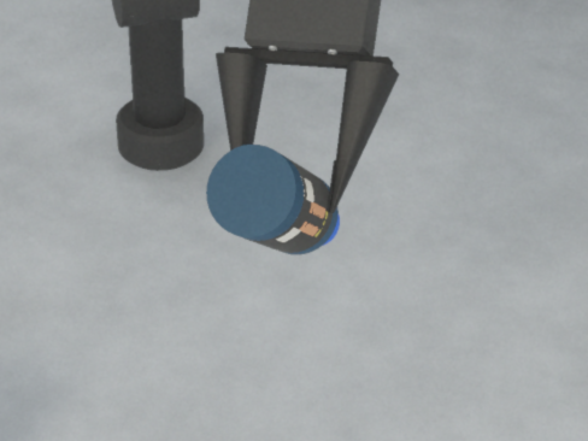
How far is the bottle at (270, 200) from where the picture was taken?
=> 61.6 cm
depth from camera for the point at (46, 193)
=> 101.1 cm
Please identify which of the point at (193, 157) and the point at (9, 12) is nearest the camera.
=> the point at (193, 157)
